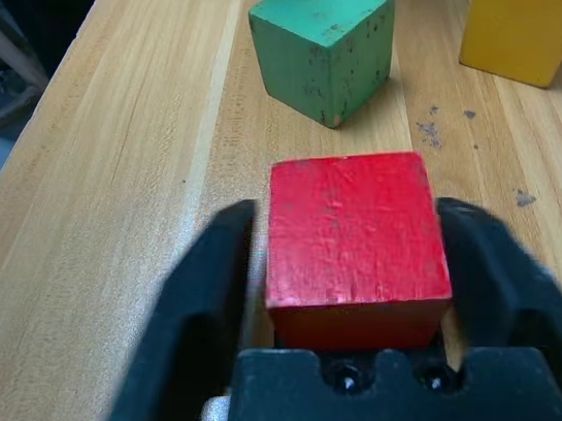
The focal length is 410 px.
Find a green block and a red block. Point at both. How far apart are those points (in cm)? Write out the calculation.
Green block: at (322, 28), depth ≈ 14.4 cm
Red block: at (358, 276), depth ≈ 9.3 cm
Offset across the image ≈ 7.8 cm
Depth offset = 14.4 − 9.3 = 5.1 cm
Straight-line distance = √(offset across the image² + depth offset²) = √(7.8² + 5.1²) = 9.3 cm
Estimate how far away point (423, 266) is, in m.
0.093
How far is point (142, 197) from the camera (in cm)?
15.5
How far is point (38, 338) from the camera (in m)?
0.126
